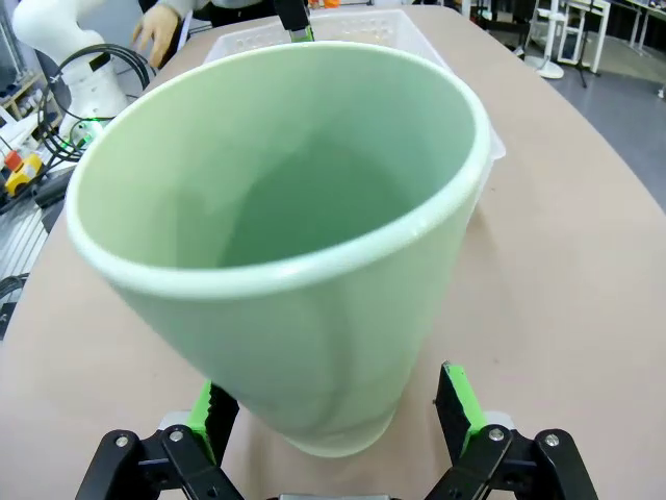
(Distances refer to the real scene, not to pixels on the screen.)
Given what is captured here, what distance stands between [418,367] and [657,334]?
173mm

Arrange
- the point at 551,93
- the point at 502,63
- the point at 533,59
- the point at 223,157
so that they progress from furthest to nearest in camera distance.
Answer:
the point at 533,59 > the point at 502,63 > the point at 551,93 > the point at 223,157

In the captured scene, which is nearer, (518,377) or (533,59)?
(518,377)

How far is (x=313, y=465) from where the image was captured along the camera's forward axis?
169mm

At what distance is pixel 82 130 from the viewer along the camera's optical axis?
62.4 centimetres

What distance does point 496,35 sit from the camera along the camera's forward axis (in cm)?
228.3

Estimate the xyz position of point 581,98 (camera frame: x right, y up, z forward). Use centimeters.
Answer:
(180.8, 120.2, 216.2)

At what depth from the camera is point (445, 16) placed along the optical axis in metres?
0.630

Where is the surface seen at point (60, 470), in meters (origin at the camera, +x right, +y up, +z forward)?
(-0.171, -0.130, 0.164)

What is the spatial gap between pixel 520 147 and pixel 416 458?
0.290m

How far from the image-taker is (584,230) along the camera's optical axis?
24.7 centimetres

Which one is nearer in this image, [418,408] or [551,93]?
[418,408]

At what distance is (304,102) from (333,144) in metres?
0.016

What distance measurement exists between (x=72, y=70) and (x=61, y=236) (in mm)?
480

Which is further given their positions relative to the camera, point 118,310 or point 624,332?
point 118,310

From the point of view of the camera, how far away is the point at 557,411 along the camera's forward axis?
16.9 cm

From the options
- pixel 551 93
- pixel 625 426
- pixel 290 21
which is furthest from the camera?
pixel 551 93

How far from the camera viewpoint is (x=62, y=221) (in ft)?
1.038

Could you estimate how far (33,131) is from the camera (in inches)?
31.66

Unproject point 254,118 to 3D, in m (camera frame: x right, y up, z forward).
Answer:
(-0.025, 0.044, 0.109)

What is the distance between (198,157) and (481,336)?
177 mm

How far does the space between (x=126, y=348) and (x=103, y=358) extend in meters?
0.020

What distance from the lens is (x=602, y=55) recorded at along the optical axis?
2810mm
